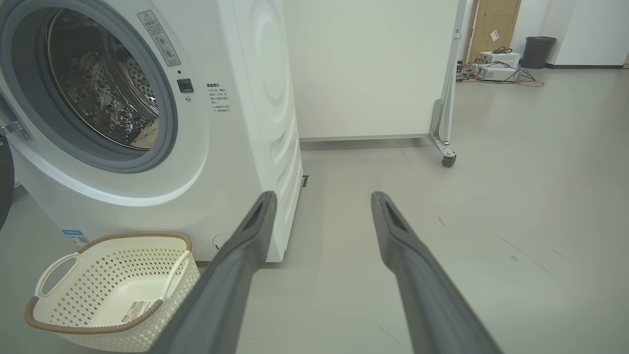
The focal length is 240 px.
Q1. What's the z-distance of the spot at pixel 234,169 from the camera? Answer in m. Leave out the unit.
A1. 0.470

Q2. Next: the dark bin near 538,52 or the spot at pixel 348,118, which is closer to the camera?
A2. spot at pixel 348,118

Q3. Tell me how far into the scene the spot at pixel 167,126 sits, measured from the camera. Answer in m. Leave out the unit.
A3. 0.444

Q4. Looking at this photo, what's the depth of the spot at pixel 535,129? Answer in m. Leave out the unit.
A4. 1.267

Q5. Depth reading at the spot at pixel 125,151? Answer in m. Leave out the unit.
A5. 0.552

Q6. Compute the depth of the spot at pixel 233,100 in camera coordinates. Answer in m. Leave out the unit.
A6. 0.392

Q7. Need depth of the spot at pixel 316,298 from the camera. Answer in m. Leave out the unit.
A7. 0.580

